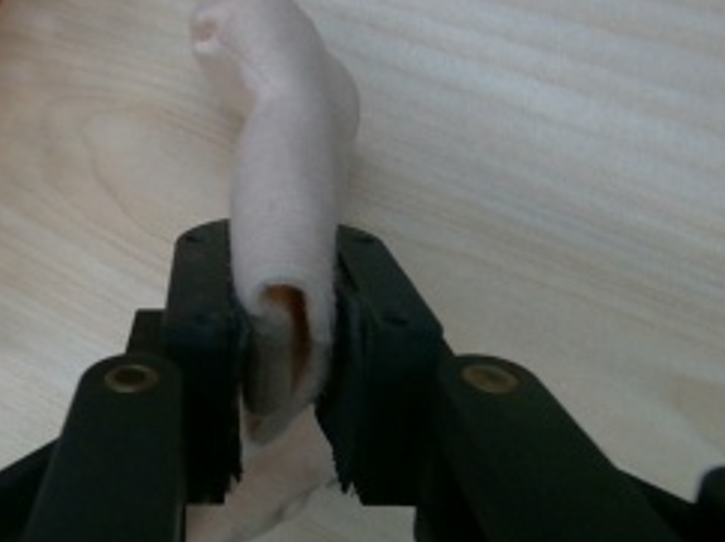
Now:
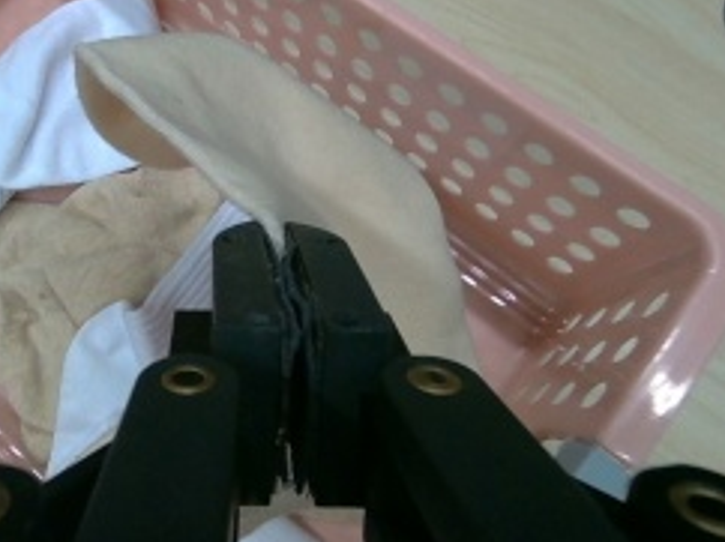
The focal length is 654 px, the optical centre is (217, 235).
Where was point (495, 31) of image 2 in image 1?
out of view
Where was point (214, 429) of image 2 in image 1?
on the gripper
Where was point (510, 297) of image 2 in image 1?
out of view
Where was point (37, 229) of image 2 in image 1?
out of view
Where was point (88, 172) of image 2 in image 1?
out of view
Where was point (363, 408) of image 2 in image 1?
on the gripper
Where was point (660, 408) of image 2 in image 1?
out of view
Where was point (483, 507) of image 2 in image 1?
on the gripper
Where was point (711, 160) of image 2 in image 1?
out of view
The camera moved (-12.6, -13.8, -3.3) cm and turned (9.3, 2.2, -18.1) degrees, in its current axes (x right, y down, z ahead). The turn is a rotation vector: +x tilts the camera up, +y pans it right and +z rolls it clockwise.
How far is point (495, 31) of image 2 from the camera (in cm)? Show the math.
Match in image 1: out of view, so can't triangulate
Estimated depth ≈ 27.3 cm
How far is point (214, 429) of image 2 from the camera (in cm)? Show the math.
Match in image 1: it moves with the camera, so can't triangulate
Estimated depth ≈ 6.3 cm
